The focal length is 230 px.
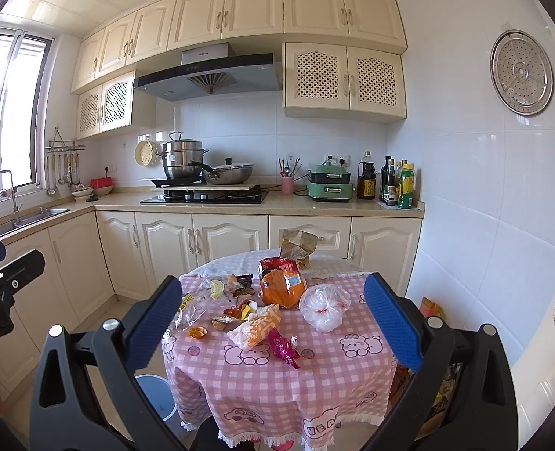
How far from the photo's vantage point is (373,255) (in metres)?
1.124

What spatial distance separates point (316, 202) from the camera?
123.1 centimetres

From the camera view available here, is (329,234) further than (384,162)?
No

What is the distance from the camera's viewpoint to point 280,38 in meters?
0.992

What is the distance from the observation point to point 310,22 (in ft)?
2.952

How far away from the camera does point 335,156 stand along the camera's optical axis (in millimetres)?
1534

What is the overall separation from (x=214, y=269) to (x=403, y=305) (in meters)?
0.641

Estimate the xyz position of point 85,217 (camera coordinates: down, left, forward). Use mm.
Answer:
(-29, 1266, 1100)

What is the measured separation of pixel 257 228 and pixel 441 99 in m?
1.137

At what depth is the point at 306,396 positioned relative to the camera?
0.267 metres

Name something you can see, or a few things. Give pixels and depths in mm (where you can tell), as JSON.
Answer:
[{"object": "red packet", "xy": [277, 266], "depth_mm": 591}, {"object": "crumpled clear plastic bag", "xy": [325, 307]}, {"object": "round counter", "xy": [345, 374], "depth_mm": 300}, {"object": "magenta wrapper", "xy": [285, 348], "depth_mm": 335}, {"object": "orange bag", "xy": [282, 288], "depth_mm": 504}, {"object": "brown paper bag", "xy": [298, 244], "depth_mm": 595}]

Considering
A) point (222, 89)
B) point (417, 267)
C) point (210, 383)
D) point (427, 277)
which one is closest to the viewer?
point (210, 383)

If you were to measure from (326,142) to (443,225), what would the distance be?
991 mm

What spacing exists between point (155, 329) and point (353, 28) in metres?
1.519

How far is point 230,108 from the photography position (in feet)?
4.905

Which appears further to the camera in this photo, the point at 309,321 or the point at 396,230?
the point at 396,230

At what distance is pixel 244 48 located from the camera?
43.62 inches

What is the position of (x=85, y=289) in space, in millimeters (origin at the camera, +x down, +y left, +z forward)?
(464, 1291, 1075)
